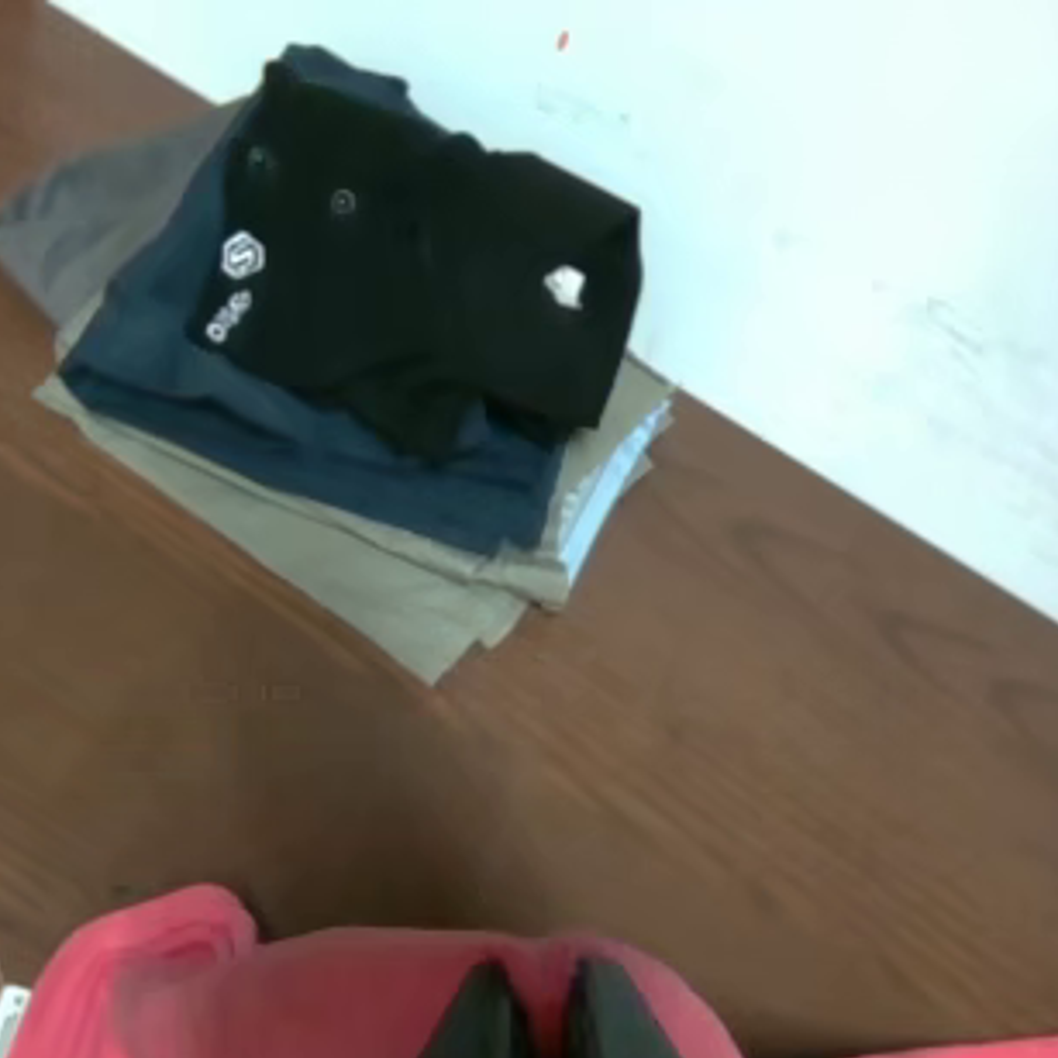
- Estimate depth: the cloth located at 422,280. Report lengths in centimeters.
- ~58.1cm.
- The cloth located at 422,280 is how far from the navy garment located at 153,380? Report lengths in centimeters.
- ~14.5cm.
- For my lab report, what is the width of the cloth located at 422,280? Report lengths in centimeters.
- ~22.2cm.
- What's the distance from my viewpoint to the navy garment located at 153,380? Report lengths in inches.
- ~21.5in.
